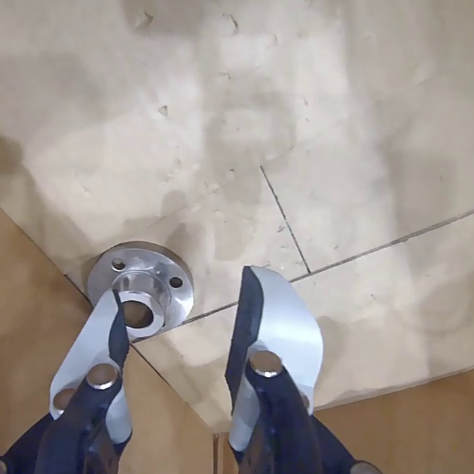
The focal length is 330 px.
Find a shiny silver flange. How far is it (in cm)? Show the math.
Position in the image: (153, 283)
Edge pixels: (105, 252), (180, 323)
Span in pixels = sqrt((180 - 105)**2 + (323 - 252)**2) = 103 px
True span ~ 5.8 cm
Depth = focal length * true span / span in pixels = 330 * 5.8 / 103 = 18.6 cm
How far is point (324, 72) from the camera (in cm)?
12.4
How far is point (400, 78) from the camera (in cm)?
12.4
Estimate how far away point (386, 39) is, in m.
0.116
